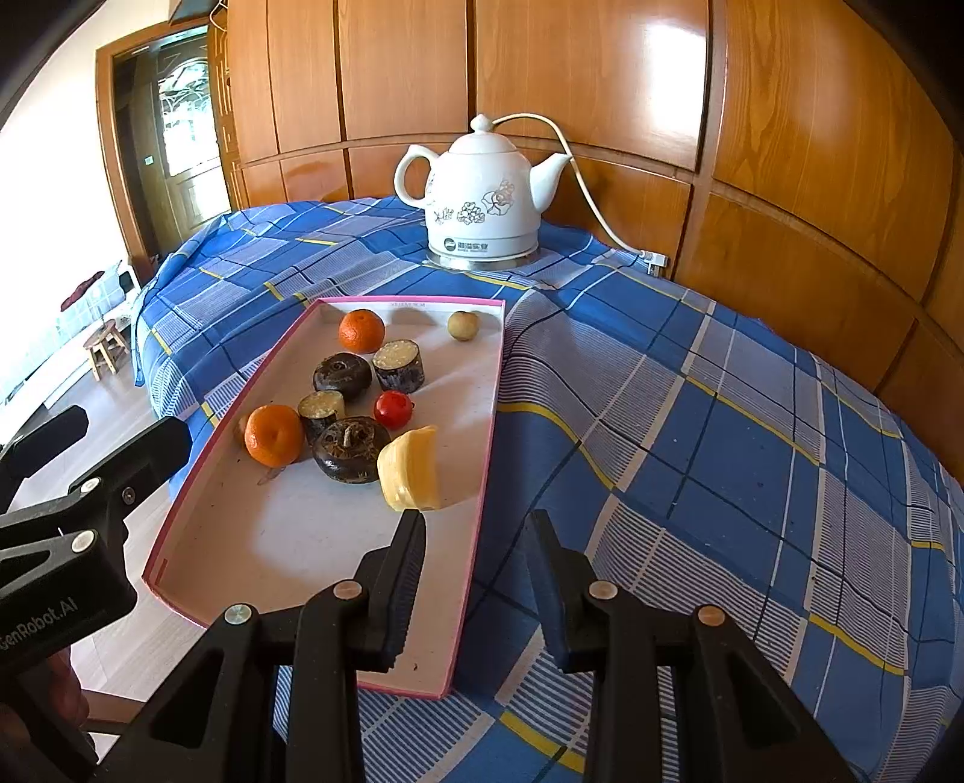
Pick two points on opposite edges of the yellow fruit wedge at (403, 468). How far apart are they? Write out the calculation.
Real size: about 3.1 cm
Endpoints: (378, 470), (435, 467)
Size in pixels = sqrt((435 - 378)^2 + (470 - 467)^2) = 57 px
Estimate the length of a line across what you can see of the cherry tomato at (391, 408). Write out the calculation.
Real size: about 2.6 cm
Endpoints: (376, 401), (410, 418)
Size in pixels = sqrt((410 - 376)^2 + (418 - 401)^2) = 38 px
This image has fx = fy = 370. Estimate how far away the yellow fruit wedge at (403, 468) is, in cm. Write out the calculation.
Depth = focal length * real size / size in pixels = 370 * 3.1 / 57 = 20.1 cm
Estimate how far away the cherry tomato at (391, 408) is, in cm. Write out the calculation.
Depth = focal length * real size / size in pixels = 370 * 2.6 / 38 = 25.3 cm
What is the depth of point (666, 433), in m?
0.257
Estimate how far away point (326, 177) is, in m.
0.768
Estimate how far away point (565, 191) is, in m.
0.484
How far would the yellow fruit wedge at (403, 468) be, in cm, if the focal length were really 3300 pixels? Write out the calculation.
Depth = focal length * real size / size in pixels = 3300 * 3.1 / 57 = 179.5 cm
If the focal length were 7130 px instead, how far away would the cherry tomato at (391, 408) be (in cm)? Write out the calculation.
Depth = focal length * real size / size in pixels = 7130 * 2.6 / 38 = 487.8 cm
